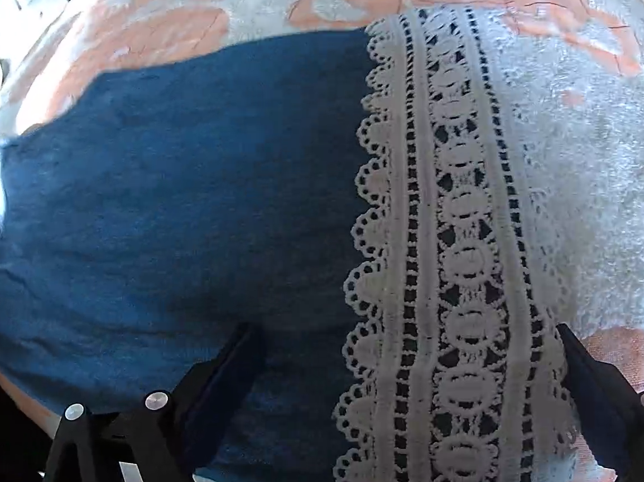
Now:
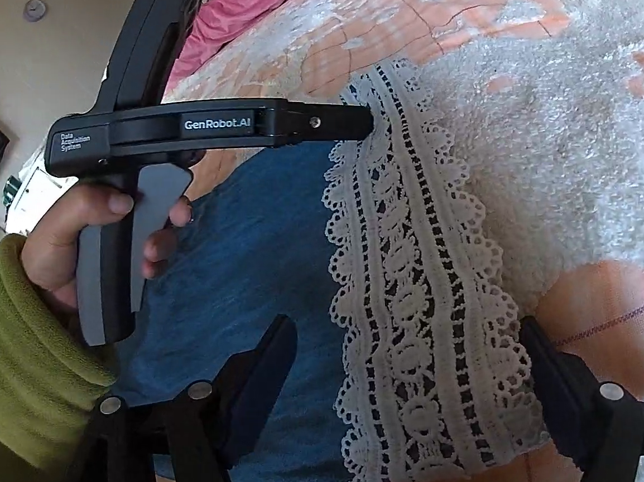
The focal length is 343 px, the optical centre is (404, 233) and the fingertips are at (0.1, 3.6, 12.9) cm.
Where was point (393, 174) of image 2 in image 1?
[473, 149]
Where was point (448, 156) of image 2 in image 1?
[535, 159]
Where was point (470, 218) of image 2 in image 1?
[549, 243]
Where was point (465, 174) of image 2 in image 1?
[550, 189]
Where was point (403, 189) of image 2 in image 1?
[486, 177]
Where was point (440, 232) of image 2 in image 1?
[524, 250]
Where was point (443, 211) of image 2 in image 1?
[528, 225]
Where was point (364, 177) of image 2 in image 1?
[424, 130]
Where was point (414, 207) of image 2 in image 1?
[497, 205]
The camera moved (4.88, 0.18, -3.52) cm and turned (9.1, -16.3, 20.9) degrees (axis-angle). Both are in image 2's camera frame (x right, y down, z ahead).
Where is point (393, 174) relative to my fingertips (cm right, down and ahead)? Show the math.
Same point in image 1: (473, 149)
Lens distortion: small
With the camera's turn undone = (473, 149) rotated by (-9.1, 16.3, -20.9) degrees = (549, 161)
Shift in x = 549 − 393 = 156 px
Pixels from centre = 549 − 404 = 145 px
Depth = (focal length × move right − pixels from centre × move ahead) ÷ shift = (343 × 4.88 − 145 × (-3.52)) ÷ 156 = (1673.84 − (-510.4)) ÷ 156 = 2184.24 ÷ 156 = 14.0 cm
Right of the camera = (x − centre x) × depth ÷ focal length = (393 − 404) × 14.0 ÷ 343 = -0.4 cm
Down from the camera = (y − centre y) × depth ÷ focal length = (174 − 233) × 14.0 ÷ 343 = -2.4 cm
From the fingertips = (right, down, depth) − fingertips = (-0.4, -2.4, 14.0) − (0.1, 3.6, 12.9) = (-0.5, -6.0, 1.1) cm
Is that point where the fingertips would close? no
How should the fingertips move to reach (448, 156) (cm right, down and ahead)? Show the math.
Same point in image 1: (535, 159)
Lens distortion: small
With the camera's turn undone = (535, 159) rotated by (-9.1, 16.3, -20.9) degrees = (623, 142)
Shift in x = 623 − 448 = 175 px
Pixels from centre = 623 − 404 = 219 px
Depth = (focal length × move right − pixels from centre × move ahead) ÷ shift = (343 × 4.88 − 219 × (-3.52)) ÷ 175 = (1673.84 − (-770.88)) ÷ 175 = 2444.72 ÷ 175 = 14.0 cm
Right of the camera = (x − centre x) × depth ÷ focal length = (448 − 404) × 14.0 ÷ 343 = 1.8 cm
Down from the camera = (y − centre y) × depth ÷ focal length = (156 − 233) × 14.0 ÷ 343 = -3.1 cm
From the fingertips = (right, down, depth) − fingertips = (1.8, -3.1, 14.0) − (0.1, 3.6, 12.9) = (1.7, -6.7, 1.1) cm
Is that point where the fingertips would close? no
